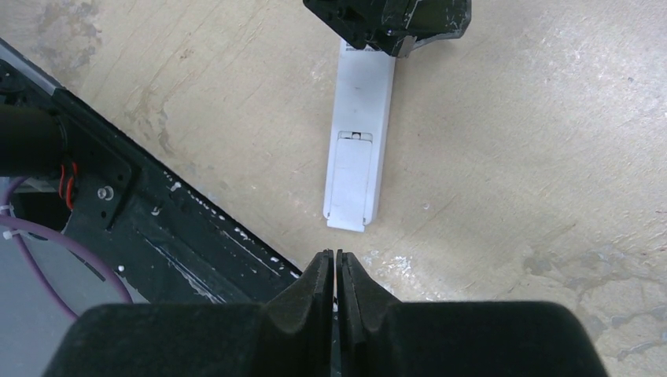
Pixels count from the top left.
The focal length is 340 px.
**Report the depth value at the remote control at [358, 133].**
Somewhere near 22.6 cm.

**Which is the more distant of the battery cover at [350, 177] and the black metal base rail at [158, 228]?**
The black metal base rail is deeper.

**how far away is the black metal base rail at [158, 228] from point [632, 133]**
Around 35.5 cm.

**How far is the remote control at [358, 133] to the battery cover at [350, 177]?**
Around 3.0 cm, point to point.

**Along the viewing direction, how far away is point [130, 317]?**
Around 3.3 cm.

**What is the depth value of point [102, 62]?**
Depth: 31.4 cm.

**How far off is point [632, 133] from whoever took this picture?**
About 19.8 cm from the camera.

